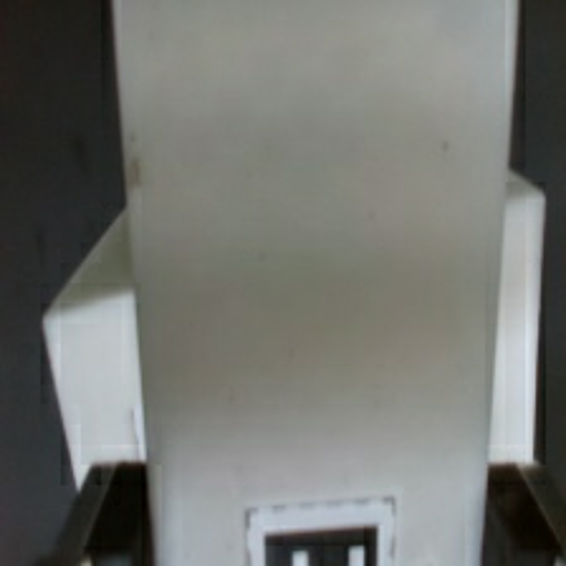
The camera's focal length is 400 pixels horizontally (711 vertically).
- does the surface at column 31, row 536 sit further than 130 mm away from the lens
Return JSON.
- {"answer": true}
- Work out how far the surface at column 547, row 160 is from the surface at column 69, row 248. I need it in mm. Return JSON.
- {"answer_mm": 278}
- How far is the surface at column 54, row 145 from the surface at column 104, row 152? I need it in mm. Return JSON.
- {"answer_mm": 28}
- How much distance separates the camera from the surface at column 29, row 286? I need it in mm. Return JSON.
- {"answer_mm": 238}
- Measure how far the surface at column 31, row 536 and the surface at column 56, row 236 are from each other. I need it in mm. Return JSON.
- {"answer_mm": 124}
- Tell me how far into the scene the surface at column 104, row 152 sits, measured from the camera. I need it in mm. Return JSON.
- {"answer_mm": 225}
